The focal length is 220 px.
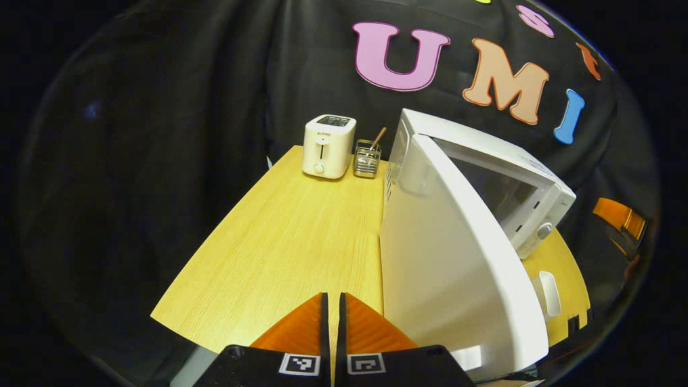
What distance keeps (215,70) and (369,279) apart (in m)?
0.698

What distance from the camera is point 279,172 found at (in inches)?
24.18

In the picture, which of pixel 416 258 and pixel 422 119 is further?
pixel 422 119

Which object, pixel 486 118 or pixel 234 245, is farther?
pixel 486 118

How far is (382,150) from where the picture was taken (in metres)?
0.787

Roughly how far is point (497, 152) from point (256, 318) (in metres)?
0.491

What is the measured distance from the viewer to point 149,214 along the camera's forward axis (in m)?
0.351

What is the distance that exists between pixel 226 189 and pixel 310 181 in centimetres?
33.6

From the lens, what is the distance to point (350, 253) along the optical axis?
1.298 feet

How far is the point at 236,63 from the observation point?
50.0 centimetres

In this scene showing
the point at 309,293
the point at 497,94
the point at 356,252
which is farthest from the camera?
the point at 497,94

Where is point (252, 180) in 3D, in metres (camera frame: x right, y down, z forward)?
(-0.369, -0.064, 0.817)

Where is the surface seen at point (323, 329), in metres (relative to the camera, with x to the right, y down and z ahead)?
(-0.010, 0.076, 0.087)

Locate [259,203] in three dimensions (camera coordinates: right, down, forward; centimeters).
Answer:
(-19.6, 2.6, 47.1)

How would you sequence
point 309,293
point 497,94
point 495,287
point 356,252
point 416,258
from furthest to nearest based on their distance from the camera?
point 497,94, point 356,252, point 309,293, point 416,258, point 495,287

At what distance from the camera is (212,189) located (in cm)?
60.1

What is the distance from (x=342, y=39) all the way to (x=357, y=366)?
2.858ft

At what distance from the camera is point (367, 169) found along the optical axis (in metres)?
0.659

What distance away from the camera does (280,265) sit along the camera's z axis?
339mm

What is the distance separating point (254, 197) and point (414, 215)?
384mm

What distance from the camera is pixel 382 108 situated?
714mm

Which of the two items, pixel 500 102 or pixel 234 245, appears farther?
pixel 500 102

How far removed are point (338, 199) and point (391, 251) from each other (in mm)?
247
